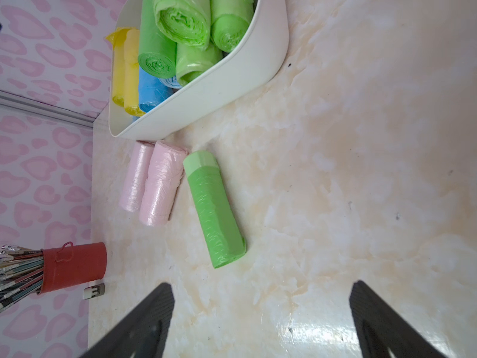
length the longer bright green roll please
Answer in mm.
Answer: 147 mm
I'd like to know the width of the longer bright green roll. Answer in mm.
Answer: 43 mm
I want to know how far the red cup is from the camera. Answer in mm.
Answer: 473 mm
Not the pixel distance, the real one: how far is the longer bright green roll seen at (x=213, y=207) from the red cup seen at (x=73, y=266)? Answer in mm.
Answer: 463 mm
